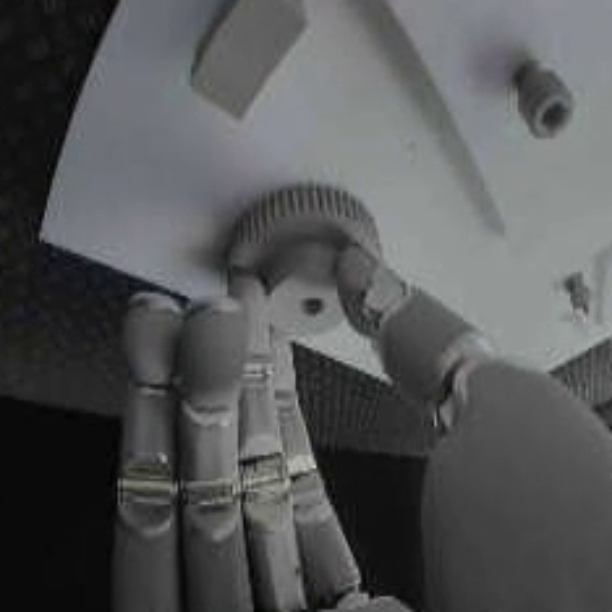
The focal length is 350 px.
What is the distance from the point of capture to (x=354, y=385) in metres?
0.250

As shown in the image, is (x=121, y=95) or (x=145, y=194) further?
(x=145, y=194)

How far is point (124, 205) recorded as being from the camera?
0.109 meters

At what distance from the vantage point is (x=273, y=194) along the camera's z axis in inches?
4.60

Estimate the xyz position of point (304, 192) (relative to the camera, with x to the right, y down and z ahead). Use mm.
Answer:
(-1, -30, 115)

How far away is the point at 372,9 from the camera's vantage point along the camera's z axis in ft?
0.253

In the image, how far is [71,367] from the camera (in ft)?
0.550

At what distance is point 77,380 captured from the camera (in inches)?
6.93

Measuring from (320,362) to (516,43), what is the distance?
0.568ft

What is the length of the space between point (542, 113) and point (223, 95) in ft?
0.245

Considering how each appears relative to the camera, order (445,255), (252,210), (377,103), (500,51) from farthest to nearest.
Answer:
(445,255)
(252,210)
(377,103)
(500,51)

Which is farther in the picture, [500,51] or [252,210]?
[252,210]

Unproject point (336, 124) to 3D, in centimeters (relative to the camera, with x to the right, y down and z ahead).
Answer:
(0.8, -4.3, 10.1)

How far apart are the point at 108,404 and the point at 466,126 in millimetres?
219

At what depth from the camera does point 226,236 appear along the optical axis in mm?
128

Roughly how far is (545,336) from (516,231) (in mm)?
158

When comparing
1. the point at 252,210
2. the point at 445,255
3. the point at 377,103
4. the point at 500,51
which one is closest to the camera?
the point at 500,51

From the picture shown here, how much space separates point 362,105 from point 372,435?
11.82 inches

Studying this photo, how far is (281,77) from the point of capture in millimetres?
89

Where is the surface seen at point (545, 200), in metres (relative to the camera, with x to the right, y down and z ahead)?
(0.089, -0.037, 0.114)

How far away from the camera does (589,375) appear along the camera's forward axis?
0.363 metres

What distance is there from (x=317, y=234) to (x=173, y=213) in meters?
0.049

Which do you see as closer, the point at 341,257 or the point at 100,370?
the point at 341,257
